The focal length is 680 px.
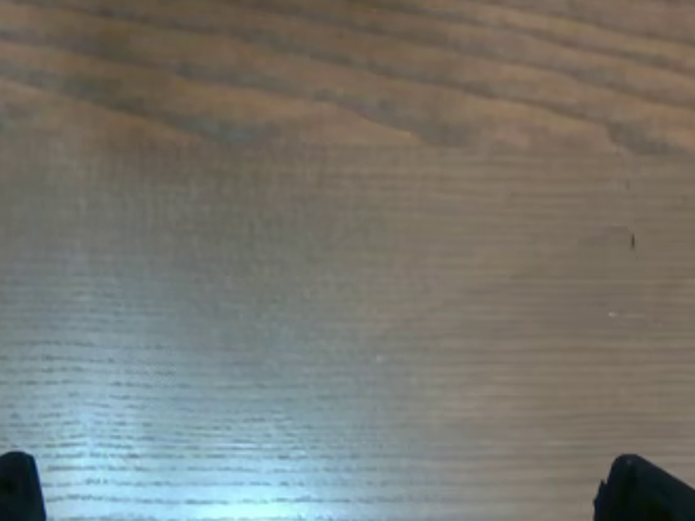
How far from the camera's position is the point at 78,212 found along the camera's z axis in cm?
23.6

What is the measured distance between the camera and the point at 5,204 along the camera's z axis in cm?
23.0

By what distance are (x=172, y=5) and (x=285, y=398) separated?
0.15 m

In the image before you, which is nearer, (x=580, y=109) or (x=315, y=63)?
(x=315, y=63)

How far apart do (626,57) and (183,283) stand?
7.81 inches

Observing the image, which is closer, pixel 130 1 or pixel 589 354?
pixel 130 1

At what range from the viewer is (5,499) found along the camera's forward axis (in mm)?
86

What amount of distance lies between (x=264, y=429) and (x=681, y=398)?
0.599ft

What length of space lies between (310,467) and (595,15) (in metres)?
0.21

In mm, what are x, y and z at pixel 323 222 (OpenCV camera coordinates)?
(-9, -14, 257)

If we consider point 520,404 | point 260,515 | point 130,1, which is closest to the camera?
point 130,1

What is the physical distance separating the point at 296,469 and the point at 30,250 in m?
0.13

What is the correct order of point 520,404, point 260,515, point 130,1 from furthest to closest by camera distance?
1. point 520,404
2. point 260,515
3. point 130,1

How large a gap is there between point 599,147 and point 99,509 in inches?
9.50

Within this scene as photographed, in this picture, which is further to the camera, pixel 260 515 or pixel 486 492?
pixel 486 492

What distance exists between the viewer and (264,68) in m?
0.25

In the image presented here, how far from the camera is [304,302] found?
0.26m

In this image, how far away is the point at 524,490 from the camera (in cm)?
29.0

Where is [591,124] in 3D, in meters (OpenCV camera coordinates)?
(0.098, -0.055, 0.278)

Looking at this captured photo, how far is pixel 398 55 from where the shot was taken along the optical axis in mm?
257

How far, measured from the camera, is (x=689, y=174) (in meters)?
0.29

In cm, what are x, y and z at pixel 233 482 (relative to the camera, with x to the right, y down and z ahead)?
(-4.4, 8.5, 26.1)

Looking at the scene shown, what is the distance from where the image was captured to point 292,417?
26.3 centimetres
